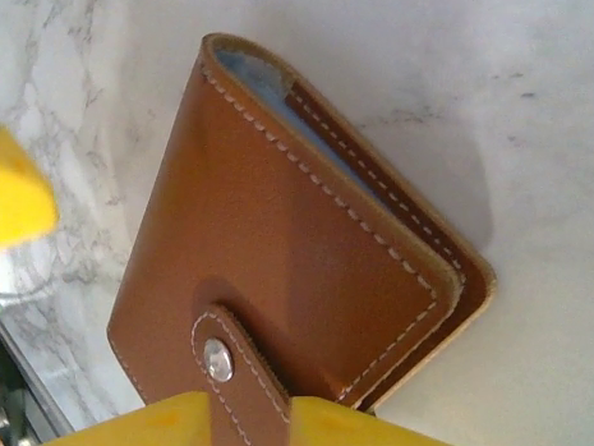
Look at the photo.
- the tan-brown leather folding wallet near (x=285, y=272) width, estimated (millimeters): 68
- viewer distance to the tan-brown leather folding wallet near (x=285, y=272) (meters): 0.094
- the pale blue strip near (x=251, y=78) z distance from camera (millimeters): 101
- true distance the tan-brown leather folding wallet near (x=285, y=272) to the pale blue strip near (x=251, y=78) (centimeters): 3.9
